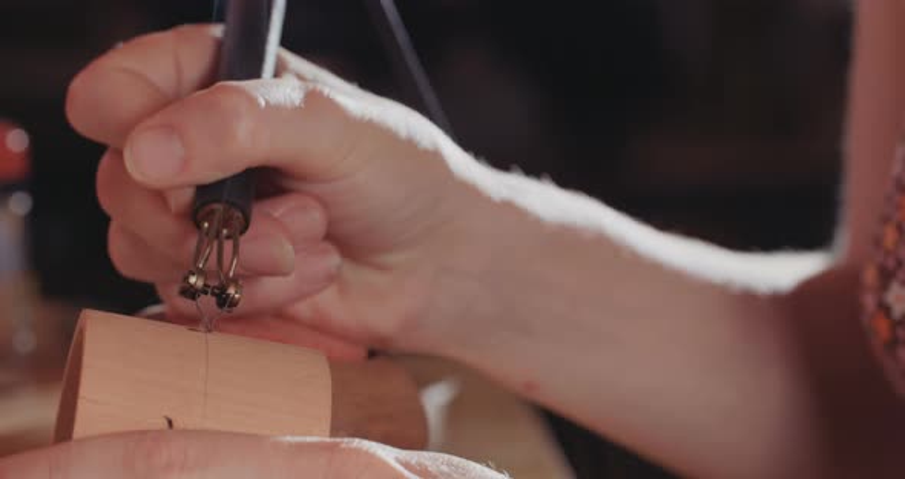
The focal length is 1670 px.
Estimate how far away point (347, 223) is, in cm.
55.3
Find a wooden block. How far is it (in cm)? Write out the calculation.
Pixel: (226, 387)
Edges: (66, 369), (419, 406)
Size in pixels = √((419 - 66)² + (406 - 369)²) = 355 px
True size ≈ 9.3 cm
Depth = focal length × true size / size in pixels = 1670 × 9.3 / 355 = 43.7 cm
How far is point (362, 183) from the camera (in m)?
0.53
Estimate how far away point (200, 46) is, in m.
0.55
